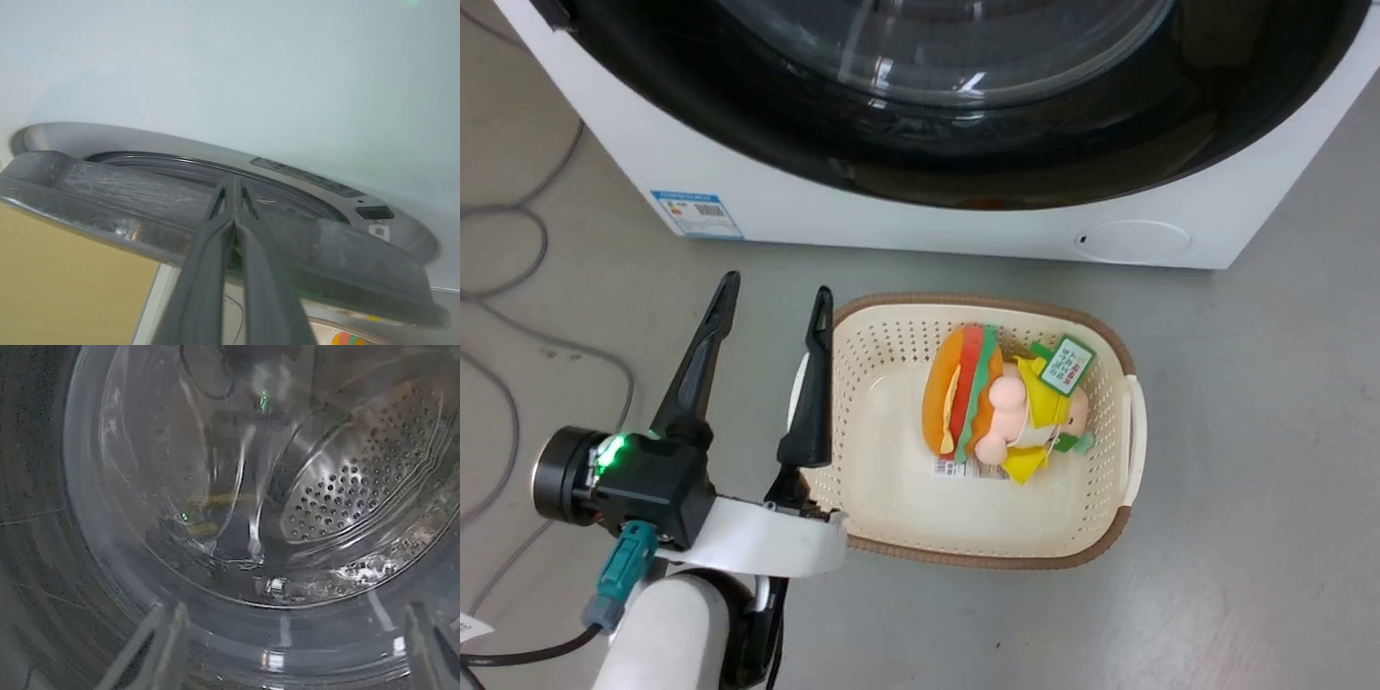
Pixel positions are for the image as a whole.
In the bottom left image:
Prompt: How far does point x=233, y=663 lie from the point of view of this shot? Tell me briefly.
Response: I'd estimate 397 millimeters.

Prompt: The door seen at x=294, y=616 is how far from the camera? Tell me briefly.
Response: The depth is 410 millimeters.

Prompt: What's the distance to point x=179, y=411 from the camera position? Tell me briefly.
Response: I'd estimate 365 millimeters.

